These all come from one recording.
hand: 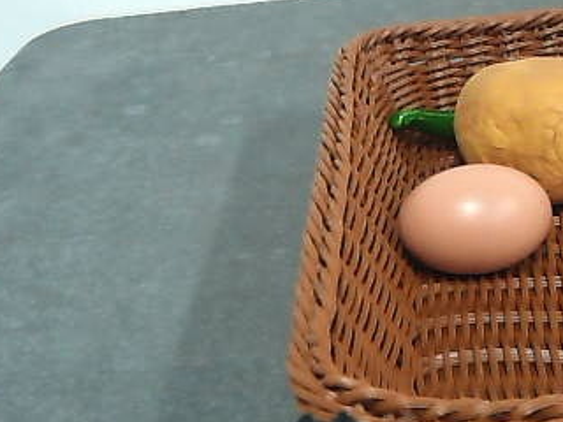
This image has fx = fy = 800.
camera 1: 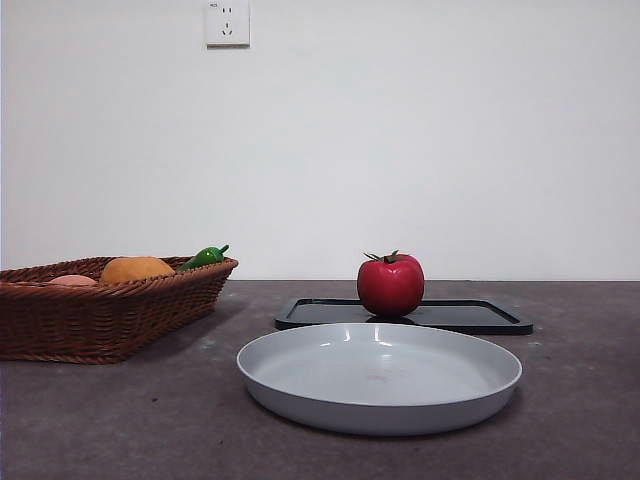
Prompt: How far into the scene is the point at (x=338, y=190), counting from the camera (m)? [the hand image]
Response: It's roughly 0.288 m from the lens.

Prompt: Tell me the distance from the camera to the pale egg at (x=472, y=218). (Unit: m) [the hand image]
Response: Looks like 0.299 m.

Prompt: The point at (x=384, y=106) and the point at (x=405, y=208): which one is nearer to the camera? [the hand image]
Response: The point at (x=405, y=208) sits closer.

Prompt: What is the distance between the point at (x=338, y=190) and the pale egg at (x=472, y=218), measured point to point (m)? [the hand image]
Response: About 0.054 m apart.

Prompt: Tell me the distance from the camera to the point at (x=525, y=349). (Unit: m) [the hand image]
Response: Close to 0.281 m.

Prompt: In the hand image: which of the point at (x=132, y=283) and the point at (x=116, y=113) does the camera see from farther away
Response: the point at (x=116, y=113)

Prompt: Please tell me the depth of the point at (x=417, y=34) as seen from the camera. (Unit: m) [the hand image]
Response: I'd say 0.430 m.

